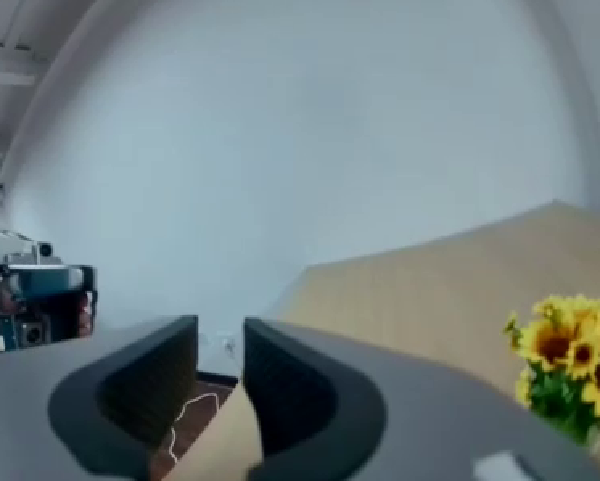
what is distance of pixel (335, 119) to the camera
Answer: 0.828 metres.
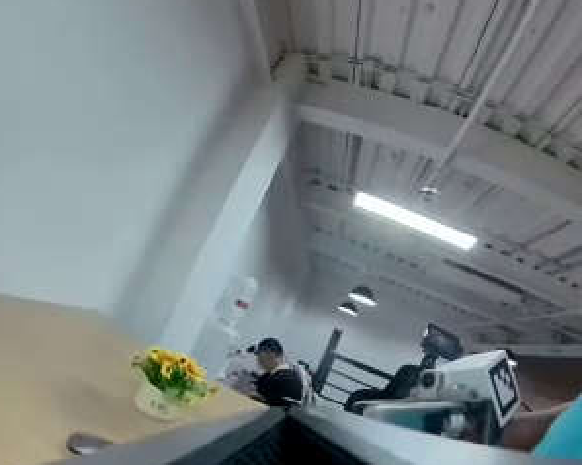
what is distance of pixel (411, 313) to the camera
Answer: 4.488 metres.
